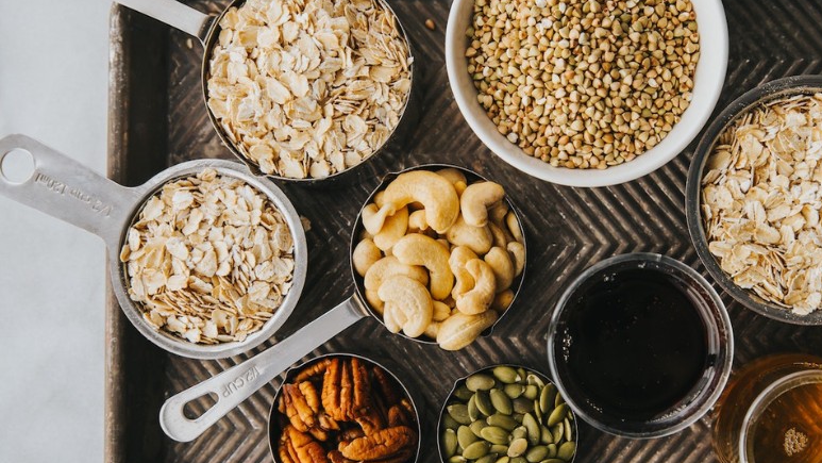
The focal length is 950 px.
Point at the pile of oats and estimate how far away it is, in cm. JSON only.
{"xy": [810, 200], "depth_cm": 34.5}
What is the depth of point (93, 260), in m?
0.43
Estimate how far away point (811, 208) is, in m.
0.34
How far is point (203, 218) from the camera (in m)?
0.36
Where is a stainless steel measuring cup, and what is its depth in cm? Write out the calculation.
Pixel: (294, 346)
Endpoints: (166, 432), (507, 199)
Size in pixels = √((507 - 166)² + (432 - 199)²) = 413 px
Real size ≈ 15.7 cm
Depth = focal length × real size / size in pixels = 950 × 15.7 / 413 = 36.1 cm
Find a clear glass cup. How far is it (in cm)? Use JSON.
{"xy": [805, 440], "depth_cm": 36.3}
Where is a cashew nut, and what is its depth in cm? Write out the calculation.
Pixel: (423, 195)
Endpoints: (388, 185), (457, 209)
Size in pixels = √((457 - 388)² + (209 - 185)²) = 73 px
Real size ≈ 2.7 cm
Depth = focal length × real size / size in pixels = 950 × 2.7 / 73 = 35.1 cm
